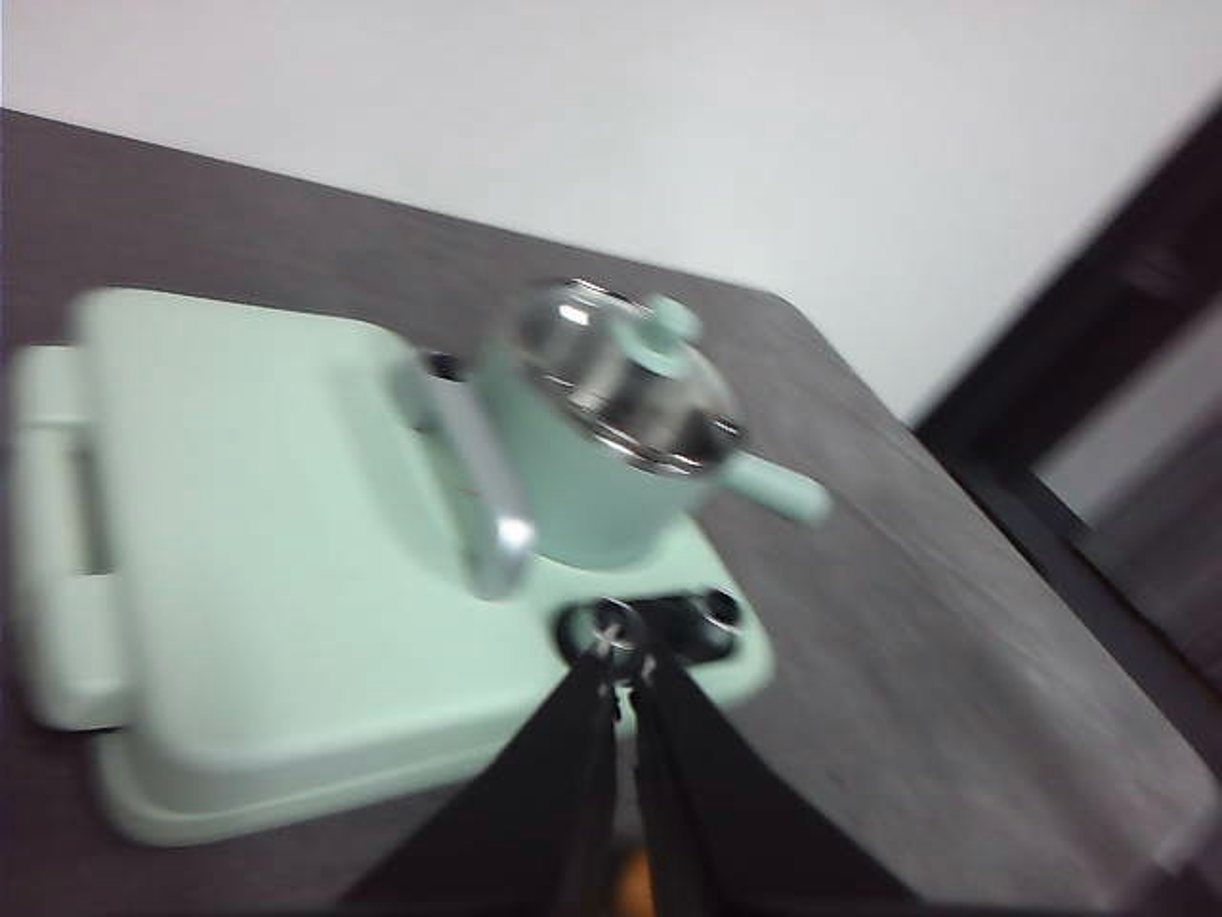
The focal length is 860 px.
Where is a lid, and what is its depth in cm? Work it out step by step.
Position in the image: (617, 362)
Edge pixels: (535, 289), (738, 448)
Size in the image = sqrt((738 - 535)^2 + (448 - 289)^2) = 258 px
True size: about 14.9 cm
Depth = focal length * true size / size in the image = 860 * 14.9 / 258 = 49.7 cm
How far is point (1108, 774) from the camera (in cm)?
73.7
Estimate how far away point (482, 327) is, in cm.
73.6
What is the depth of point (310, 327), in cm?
46.2
